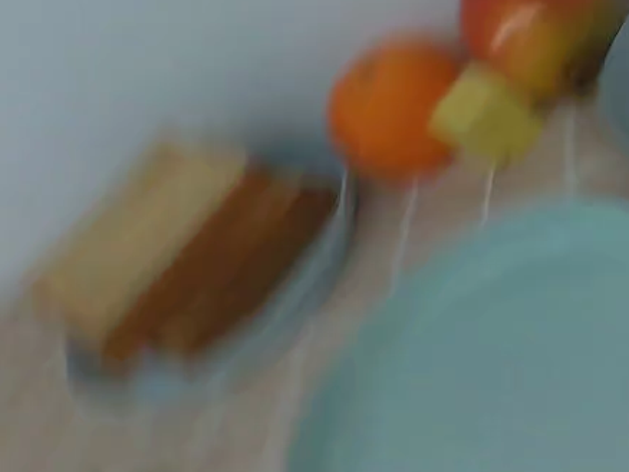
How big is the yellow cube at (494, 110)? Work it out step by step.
Real size ≈ 3.9 cm
Edges: (466, 154), (512, 85)
Size in pixels = sqrt((512 - 466)^2 + (154 - 85)^2) = 83 px
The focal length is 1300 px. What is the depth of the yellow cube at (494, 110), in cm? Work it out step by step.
Depth = focal length * real size / size in pixels = 1300 * 3.9 / 83 = 61.1 cm
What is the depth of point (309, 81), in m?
0.756
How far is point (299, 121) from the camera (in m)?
0.777
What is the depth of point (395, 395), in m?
0.508
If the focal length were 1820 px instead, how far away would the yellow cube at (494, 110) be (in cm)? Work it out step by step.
Depth = focal length * real size / size in pixels = 1820 * 3.9 / 83 = 85.5 cm
